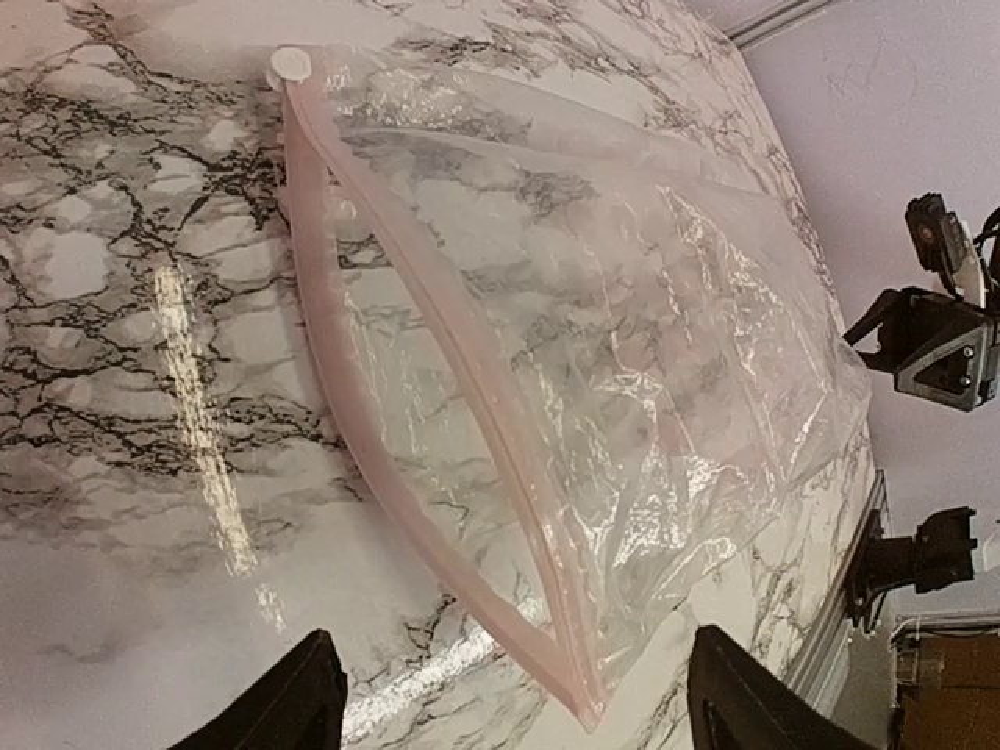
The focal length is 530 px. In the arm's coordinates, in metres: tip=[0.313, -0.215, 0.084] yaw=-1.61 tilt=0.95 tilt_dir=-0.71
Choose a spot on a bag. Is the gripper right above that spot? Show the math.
Bag: pixel (588, 371)
Where the gripper would land: (351, 605)
Offset right in the picture ≈ 0.114 m
Offset up in the picture ≈ 0.097 m
Picture right, in the arm's axes = (cos(yaw), sin(yaw)) = (cos(-1.61), sin(-1.61)) = (-0.039, -0.999)
Picture up, in the arm's axes = (-sin(yaw), cos(yaw)) = (0.999, -0.039)
Move = offset right × picture right + offset up × picture up = 0.114 × (-0.039, -0.999) + 0.097 × (0.999, -0.039) = (0.092, -0.118) m
Target = tip + move = (0.313, -0.215) + (0.092, -0.118) = (0.405, -0.333) m
Length of the move = √(0.092² + (-0.118)²) = 0.150 m
Lined up (within 0.02 m)? 0.150 ≥ 0.02, so no
